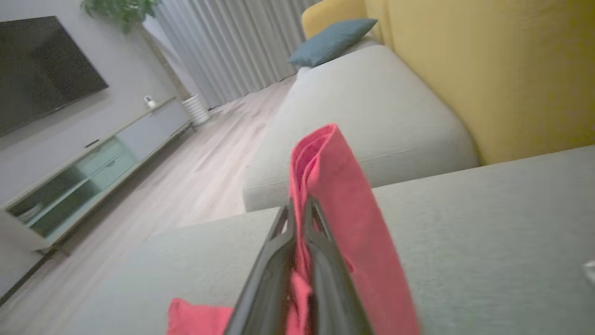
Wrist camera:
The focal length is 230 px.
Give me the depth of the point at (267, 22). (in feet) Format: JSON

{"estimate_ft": 10.1}

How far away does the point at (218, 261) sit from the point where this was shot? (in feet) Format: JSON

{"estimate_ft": 1.2}

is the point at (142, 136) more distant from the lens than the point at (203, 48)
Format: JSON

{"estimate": false}

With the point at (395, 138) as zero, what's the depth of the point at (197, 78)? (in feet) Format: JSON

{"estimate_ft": 10.5}

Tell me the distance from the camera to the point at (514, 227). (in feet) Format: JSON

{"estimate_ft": 0.7}

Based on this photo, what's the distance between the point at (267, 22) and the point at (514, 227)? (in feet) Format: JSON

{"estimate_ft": 12.2}

